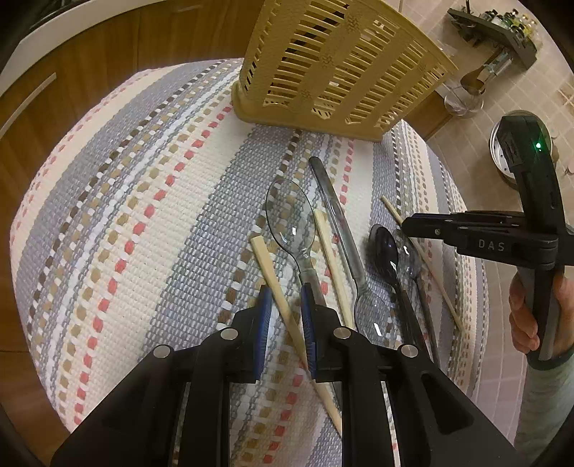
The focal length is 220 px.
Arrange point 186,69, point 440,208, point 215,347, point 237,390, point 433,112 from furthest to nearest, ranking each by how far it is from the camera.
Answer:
1. point 433,112
2. point 440,208
3. point 186,69
4. point 237,390
5. point 215,347

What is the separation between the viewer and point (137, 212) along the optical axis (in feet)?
0.382

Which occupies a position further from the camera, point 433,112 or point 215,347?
point 433,112

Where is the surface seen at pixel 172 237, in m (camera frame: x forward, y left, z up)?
(0.121, 0.070, 0.000)

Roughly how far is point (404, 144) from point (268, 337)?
1.032 ft

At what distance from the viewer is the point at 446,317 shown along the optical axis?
191mm

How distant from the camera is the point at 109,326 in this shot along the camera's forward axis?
0.088m

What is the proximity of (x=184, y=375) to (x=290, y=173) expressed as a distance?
0.505 ft

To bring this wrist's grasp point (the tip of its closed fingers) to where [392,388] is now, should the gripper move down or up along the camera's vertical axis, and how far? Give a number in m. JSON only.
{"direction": "down", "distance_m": 0.017}

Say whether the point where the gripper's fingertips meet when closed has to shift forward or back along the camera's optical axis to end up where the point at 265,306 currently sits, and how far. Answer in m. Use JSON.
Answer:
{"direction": "back", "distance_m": 0.026}

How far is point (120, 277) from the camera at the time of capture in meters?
0.100

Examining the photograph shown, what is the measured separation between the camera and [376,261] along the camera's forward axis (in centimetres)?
15.9

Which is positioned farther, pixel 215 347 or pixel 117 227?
pixel 117 227

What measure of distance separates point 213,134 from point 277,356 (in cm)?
16.8

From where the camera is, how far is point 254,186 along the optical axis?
15.5 cm

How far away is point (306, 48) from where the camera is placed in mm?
112

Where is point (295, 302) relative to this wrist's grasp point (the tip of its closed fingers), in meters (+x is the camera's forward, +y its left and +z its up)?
(0.005, -0.005, -0.006)

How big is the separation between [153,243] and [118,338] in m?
0.062

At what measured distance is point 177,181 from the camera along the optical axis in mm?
134

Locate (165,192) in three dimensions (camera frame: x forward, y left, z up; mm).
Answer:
(128, 80, 30)

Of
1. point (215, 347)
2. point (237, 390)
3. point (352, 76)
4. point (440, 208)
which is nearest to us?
point (215, 347)

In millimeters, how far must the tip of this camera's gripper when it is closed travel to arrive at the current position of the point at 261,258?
27

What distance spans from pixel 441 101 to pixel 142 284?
107.7cm

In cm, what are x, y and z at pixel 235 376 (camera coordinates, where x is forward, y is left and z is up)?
(6.4, 1.8, -4.8)

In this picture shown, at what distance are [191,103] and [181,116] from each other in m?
0.023

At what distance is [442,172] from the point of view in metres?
0.309

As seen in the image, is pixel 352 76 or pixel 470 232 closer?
pixel 470 232
